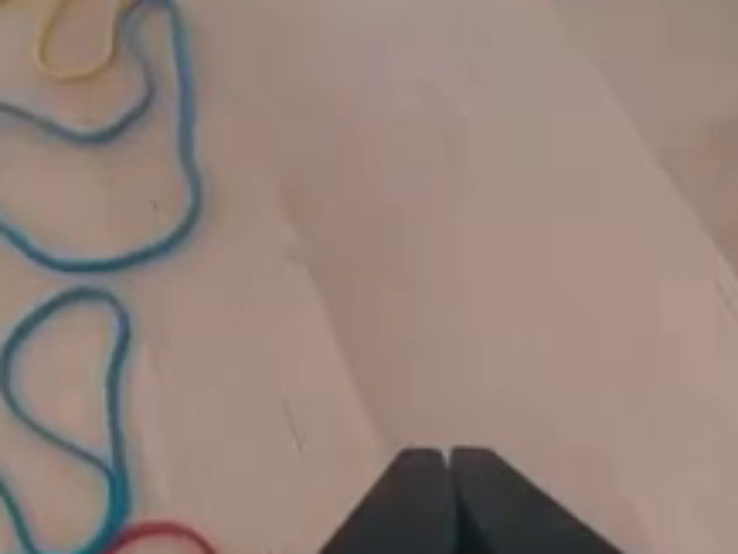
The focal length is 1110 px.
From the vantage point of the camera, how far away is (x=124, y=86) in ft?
1.124

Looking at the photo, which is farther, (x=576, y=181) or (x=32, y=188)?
(x=32, y=188)

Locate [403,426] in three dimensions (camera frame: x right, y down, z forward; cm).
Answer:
(0.8, 3.6, 26.4)

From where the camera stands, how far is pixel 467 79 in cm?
31.4

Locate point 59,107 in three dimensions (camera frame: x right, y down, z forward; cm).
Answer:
(-9.7, -5.3, 34.5)

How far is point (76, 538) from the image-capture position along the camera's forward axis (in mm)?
267

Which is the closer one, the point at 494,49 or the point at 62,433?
the point at 62,433

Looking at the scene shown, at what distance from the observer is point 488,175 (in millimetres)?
296

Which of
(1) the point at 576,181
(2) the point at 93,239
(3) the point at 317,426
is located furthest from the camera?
(2) the point at 93,239

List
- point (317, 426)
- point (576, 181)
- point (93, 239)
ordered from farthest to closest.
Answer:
point (93, 239), point (576, 181), point (317, 426)

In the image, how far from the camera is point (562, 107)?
11.90 inches

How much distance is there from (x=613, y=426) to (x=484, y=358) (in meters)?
0.035

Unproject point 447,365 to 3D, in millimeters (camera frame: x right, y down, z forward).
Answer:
(19, 22, 270)

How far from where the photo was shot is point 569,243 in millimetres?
280

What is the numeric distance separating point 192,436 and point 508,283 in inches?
3.45

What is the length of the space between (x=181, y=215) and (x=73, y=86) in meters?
0.068

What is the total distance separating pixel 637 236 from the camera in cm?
27.7

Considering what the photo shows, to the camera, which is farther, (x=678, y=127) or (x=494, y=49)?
(x=494, y=49)

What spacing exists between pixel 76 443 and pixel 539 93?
0.155 meters

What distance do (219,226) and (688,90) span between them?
130 millimetres

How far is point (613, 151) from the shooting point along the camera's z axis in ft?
0.956

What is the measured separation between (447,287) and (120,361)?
8.8cm

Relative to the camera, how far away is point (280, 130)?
32.0 cm
